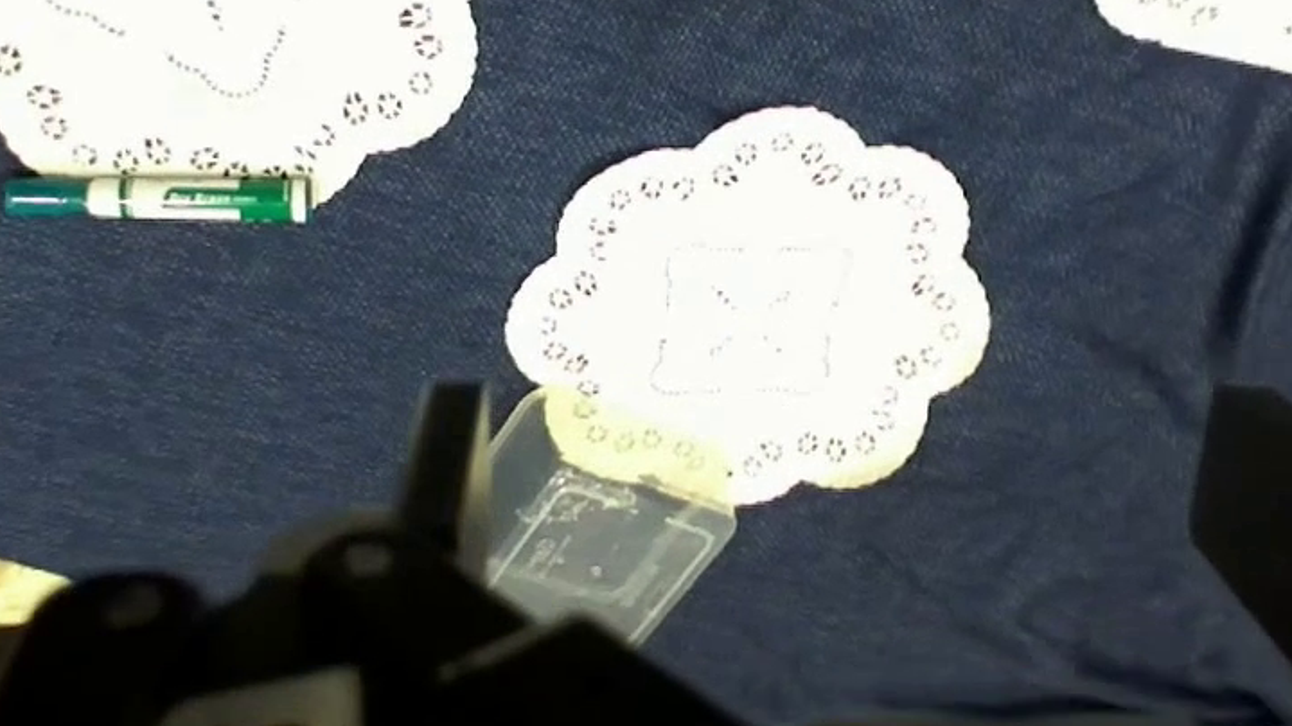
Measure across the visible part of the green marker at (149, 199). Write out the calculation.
Actual span ≈ 13.2 cm
Endpoints: (4, 199), (311, 199)
Span in the image = 311 - 4 = 307 px
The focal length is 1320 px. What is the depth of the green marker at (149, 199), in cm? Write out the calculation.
Distance = focal length × actual span / span in the image = 1320 × 13.2 / 307 = 56.8 cm
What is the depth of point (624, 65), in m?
0.608
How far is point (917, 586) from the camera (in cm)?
85.0
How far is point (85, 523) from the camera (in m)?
0.698
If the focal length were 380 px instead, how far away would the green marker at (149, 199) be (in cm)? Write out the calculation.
Distance = focal length × actual span / span in the image = 380 × 13.2 / 307 = 16.3 cm
